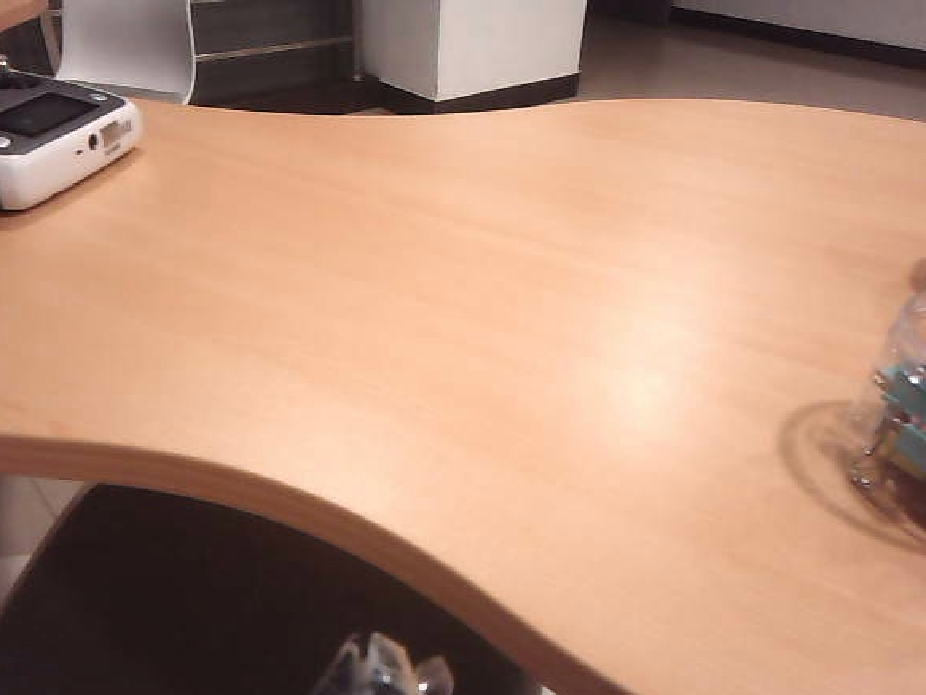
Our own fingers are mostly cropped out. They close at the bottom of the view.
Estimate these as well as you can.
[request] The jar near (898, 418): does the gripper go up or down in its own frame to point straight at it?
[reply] Down.
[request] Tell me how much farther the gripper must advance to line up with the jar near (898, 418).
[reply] About 0.192 metres.
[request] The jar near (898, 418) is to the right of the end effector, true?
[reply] Yes.
